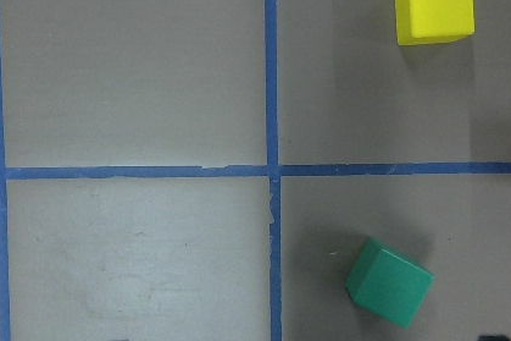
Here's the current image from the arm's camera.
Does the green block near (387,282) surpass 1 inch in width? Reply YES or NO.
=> YES
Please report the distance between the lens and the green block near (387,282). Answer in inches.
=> approximately 17.5 inches
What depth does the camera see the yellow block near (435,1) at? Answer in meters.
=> approximately 0.436 meters
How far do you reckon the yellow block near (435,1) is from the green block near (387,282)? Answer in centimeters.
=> approximately 22.1 centimeters
